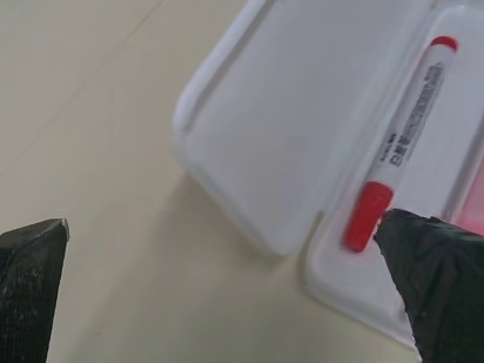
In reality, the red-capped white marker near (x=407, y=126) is 0.5 in wide.
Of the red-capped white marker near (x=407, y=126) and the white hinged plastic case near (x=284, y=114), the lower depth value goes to the white hinged plastic case.
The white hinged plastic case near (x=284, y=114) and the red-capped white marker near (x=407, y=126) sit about 2.8 in from each other.
